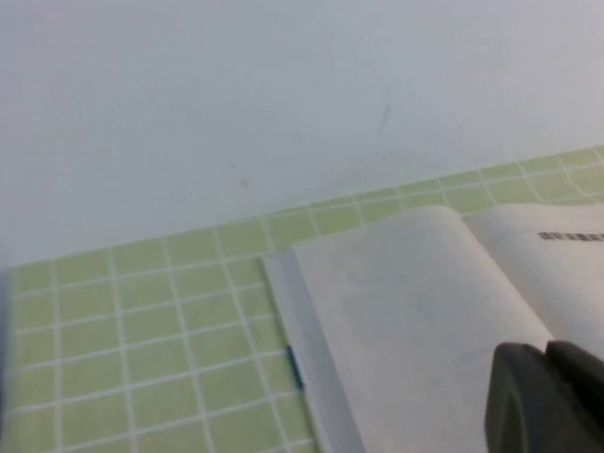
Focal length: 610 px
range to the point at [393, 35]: 56.0 centimetres
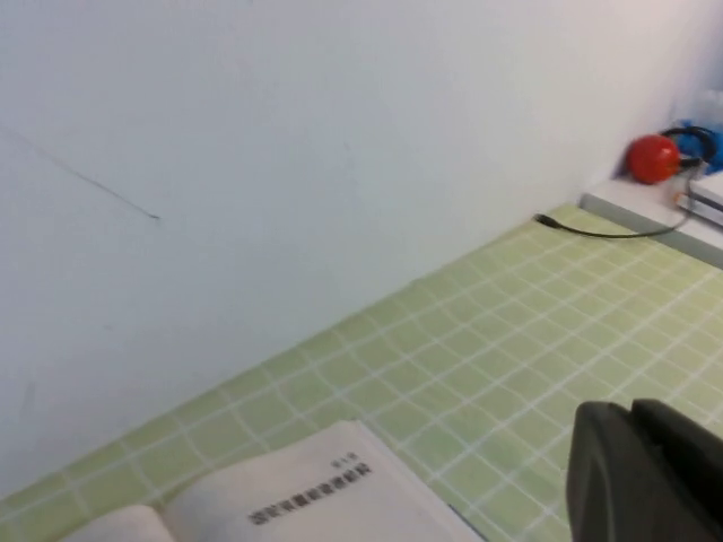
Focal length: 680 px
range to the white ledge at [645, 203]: 108.9 centimetres
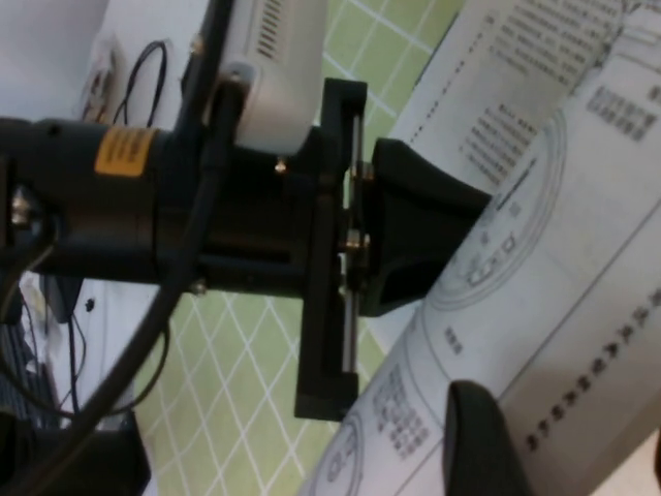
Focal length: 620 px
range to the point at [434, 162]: 31.3 centimetres
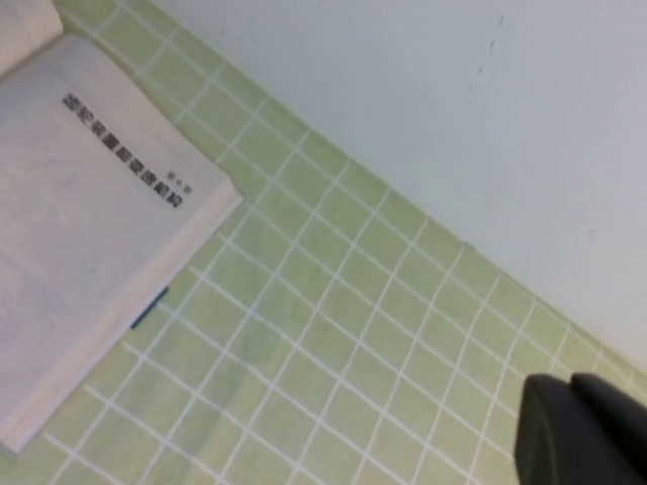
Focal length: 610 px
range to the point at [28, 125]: 44.0 centimetres
